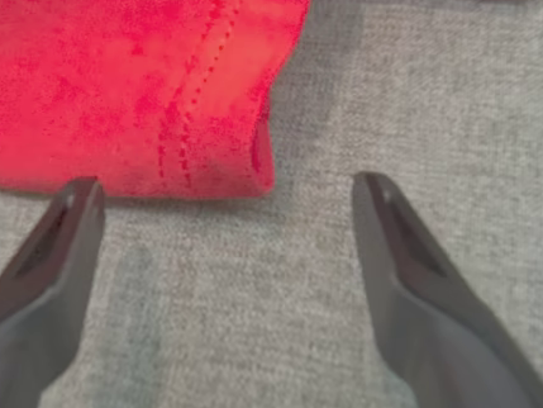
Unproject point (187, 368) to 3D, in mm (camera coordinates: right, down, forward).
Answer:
(-14, 28, 107)

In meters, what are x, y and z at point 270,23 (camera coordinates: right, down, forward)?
(0.000, -0.033, 0.111)

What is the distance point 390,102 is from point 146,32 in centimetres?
5.0

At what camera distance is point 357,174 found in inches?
4.60

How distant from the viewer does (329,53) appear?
12.8 centimetres

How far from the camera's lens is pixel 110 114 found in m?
0.116

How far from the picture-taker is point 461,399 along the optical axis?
0.073 m

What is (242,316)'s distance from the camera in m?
0.109

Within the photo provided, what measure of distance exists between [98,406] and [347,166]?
0.200 ft

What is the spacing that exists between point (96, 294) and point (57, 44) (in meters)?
0.053

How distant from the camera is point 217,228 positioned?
0.379 ft

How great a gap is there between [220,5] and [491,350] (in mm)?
75

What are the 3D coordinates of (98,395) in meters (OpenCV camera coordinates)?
(-0.030, 0.033, 0.107)

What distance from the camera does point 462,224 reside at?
0.366 ft

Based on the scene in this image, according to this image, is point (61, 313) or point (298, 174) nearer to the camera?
point (61, 313)

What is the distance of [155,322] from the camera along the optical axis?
4.36 inches

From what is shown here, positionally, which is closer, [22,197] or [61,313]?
[61,313]

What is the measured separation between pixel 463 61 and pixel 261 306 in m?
0.062

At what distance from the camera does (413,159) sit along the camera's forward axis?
0.117 metres

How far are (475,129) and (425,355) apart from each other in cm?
5.2
